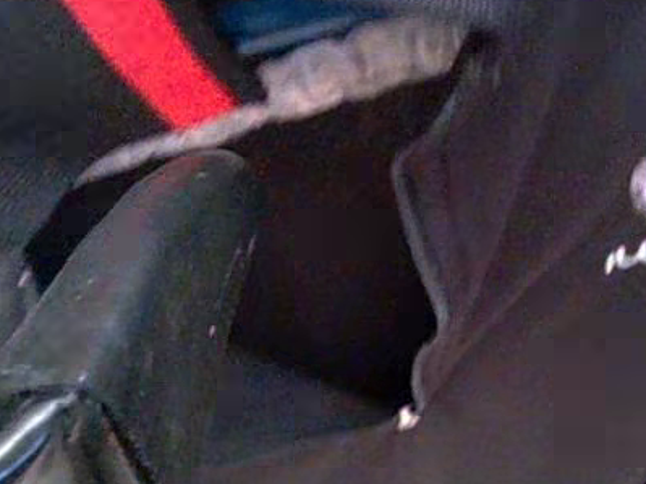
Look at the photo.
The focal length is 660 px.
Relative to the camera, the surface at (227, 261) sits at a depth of 0.085 m.
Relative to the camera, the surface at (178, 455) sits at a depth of 0.070 m.
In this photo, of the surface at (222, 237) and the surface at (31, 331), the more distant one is the surface at (222, 237).
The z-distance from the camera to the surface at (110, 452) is 0.062 m.
